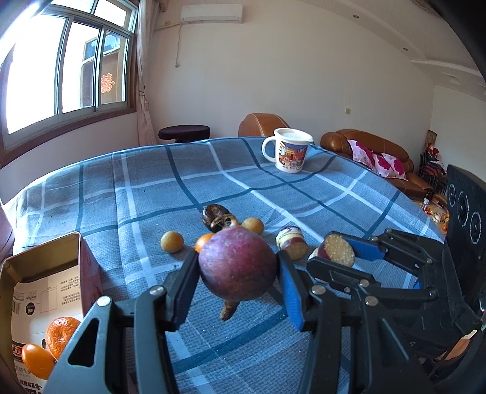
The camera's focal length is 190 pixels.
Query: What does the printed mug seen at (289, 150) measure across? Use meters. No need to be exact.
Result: The span of the printed mug seen at (289, 150) from edge to edge is 0.11 meters.
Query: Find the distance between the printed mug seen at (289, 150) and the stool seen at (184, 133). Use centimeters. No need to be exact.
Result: As the crow flies, the printed mug seen at (289, 150) to the stool seen at (184, 133) is 172 centimeters.
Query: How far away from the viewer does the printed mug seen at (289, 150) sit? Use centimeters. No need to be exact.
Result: From where the picture was taken, the printed mug seen at (289, 150) is about 42 centimeters away.
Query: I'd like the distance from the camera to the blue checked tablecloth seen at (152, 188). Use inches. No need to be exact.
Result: The blue checked tablecloth seen at (152, 188) lies at roughly 13 inches from the camera.
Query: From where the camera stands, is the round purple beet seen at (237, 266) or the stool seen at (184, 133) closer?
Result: When the round purple beet seen at (237, 266) and the stool seen at (184, 133) are compared by distance to the camera, the closer is the round purple beet.
